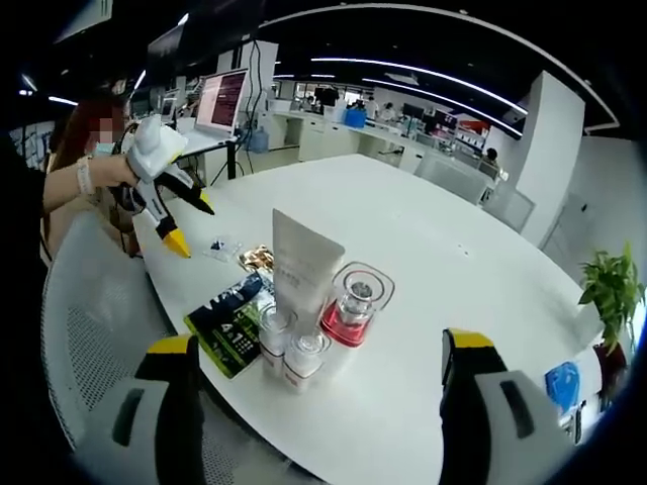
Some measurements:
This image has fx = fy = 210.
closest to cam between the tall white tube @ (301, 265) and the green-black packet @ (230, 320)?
the tall white tube
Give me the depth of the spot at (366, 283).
13.9cm
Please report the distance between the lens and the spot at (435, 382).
21.7cm
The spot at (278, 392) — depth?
19.5cm
